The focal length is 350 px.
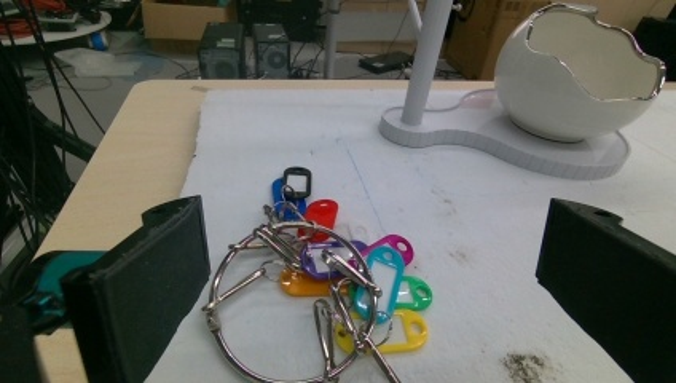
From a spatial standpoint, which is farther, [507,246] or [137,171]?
[137,171]

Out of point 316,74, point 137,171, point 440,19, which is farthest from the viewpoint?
point 316,74

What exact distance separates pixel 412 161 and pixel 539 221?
11.1 cm

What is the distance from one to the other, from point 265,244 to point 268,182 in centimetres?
7.9

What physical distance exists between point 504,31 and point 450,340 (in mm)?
2311

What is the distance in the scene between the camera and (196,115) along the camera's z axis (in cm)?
37.9

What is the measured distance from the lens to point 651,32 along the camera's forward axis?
7.992 ft

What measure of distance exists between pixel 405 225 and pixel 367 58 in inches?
92.43

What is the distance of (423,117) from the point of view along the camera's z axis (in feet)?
1.150

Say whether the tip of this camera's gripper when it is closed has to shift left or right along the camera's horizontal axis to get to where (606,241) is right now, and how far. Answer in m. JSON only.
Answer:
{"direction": "right", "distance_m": 0.046}

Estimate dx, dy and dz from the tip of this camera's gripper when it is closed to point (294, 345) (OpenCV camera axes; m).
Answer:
(-0.031, 0.068, 0.056)

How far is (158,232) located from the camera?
0.229 ft

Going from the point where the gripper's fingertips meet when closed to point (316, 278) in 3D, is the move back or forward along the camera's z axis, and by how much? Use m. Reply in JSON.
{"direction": "forward", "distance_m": 0.077}

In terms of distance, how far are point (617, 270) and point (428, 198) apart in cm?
20.4

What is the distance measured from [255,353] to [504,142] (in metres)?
0.279

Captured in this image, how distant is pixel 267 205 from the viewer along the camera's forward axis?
0.234 meters

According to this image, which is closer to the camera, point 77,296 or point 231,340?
point 77,296

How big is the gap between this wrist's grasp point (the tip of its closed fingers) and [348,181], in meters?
0.167

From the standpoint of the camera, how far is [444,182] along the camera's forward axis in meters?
0.290

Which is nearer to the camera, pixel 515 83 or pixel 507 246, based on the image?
pixel 507 246

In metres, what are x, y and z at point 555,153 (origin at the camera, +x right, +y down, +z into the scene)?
(0.201, -0.035, 0.318)

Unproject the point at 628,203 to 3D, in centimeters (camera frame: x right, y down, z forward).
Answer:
(24.7, 1.0, 29.2)

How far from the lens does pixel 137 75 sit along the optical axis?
6.417ft

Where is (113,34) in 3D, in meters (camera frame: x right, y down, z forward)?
(-1.586, -1.112, 2.427)

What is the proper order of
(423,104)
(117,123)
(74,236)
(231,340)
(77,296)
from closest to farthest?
(77,296) < (231,340) < (74,236) < (423,104) < (117,123)

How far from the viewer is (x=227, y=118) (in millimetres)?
340

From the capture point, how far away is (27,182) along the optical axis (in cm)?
94.3
